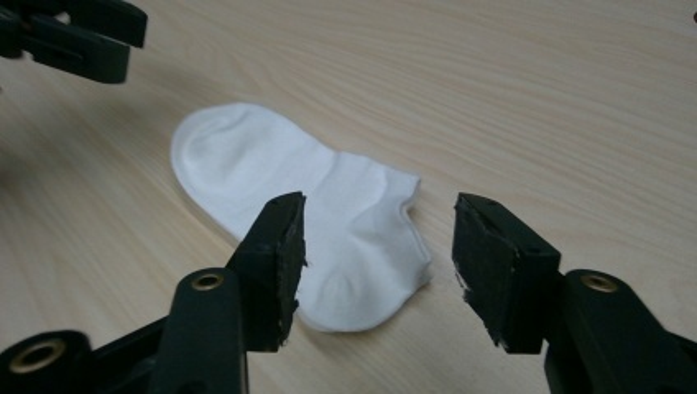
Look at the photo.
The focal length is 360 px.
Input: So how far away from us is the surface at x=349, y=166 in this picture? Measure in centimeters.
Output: 20.5 centimeters.
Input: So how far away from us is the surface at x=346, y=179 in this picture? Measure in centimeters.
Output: 20.7 centimeters.
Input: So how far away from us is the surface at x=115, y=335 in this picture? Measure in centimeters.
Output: 16.8 centimeters.
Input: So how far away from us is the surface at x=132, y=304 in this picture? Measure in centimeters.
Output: 17.7 centimeters.
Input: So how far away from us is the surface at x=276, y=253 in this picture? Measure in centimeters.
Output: 7.2 centimeters.
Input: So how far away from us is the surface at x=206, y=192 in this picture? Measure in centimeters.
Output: 21.2 centimeters.
